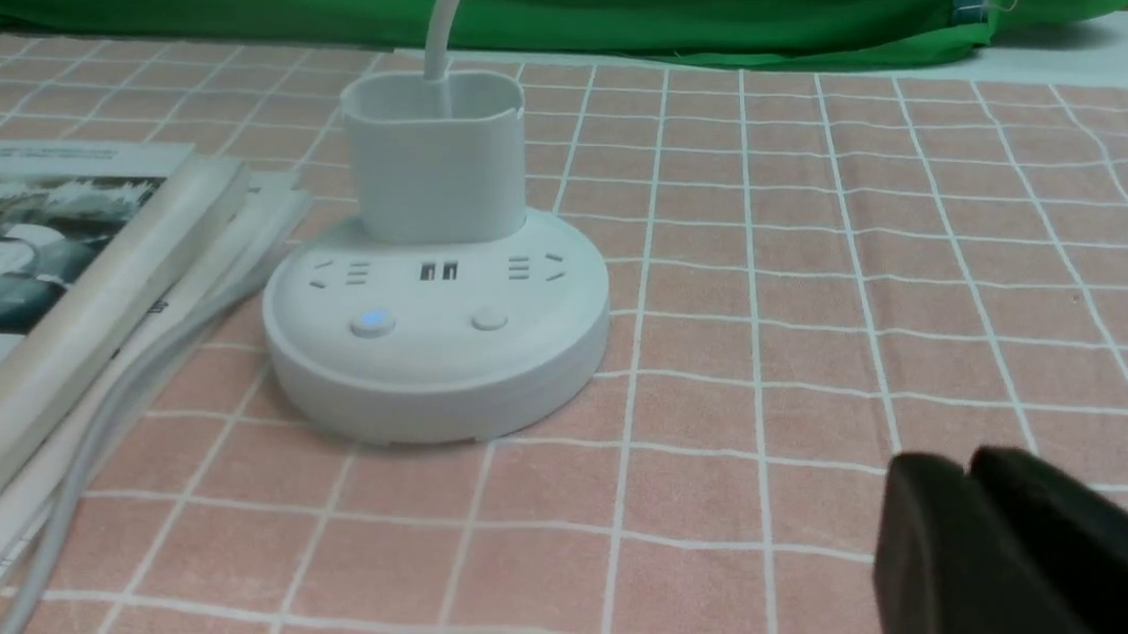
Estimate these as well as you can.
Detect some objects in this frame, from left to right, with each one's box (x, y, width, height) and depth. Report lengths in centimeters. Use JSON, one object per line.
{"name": "white round plastic device", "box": [262, 209, 348, 236], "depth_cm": 34.0}
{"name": "white plastic cup", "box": [342, 71, 185, 174], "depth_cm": 37.1}

